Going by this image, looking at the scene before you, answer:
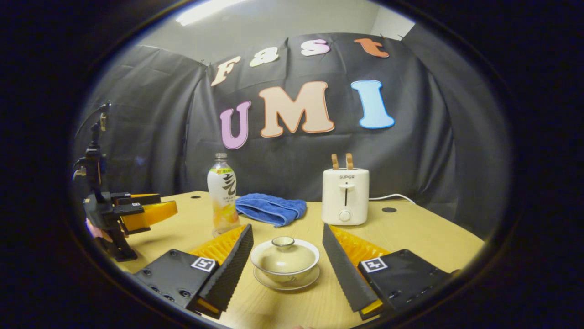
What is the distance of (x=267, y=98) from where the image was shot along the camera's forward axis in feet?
2.45

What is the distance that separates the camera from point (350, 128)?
65.2 cm

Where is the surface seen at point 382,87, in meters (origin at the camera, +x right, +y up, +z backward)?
(0.472, 0.481, -0.553)

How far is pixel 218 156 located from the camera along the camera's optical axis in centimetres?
28.2

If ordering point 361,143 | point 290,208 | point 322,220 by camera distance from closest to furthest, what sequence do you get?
point 322,220 → point 290,208 → point 361,143

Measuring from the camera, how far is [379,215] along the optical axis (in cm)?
43.8

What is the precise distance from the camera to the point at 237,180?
86.4 centimetres

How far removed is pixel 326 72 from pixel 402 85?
436 mm

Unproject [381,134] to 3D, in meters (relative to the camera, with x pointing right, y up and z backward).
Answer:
(0.425, 0.179, -0.590)

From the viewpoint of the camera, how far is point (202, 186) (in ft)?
2.79

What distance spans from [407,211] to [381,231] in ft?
0.73

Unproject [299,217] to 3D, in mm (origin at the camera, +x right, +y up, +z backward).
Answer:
(26, -195, -479)

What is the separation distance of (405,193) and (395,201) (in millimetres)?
76

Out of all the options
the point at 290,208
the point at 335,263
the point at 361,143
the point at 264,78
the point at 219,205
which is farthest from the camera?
the point at 264,78

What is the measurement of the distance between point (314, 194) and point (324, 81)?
694 mm

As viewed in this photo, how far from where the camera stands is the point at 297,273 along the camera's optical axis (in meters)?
0.13

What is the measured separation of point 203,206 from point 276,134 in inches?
21.27

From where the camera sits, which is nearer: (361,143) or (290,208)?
(290,208)

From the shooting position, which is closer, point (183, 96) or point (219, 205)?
point (219, 205)

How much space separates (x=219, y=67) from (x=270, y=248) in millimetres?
1512

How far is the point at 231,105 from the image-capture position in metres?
0.84

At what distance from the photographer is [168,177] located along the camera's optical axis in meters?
0.70

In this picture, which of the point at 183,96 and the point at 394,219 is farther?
the point at 183,96
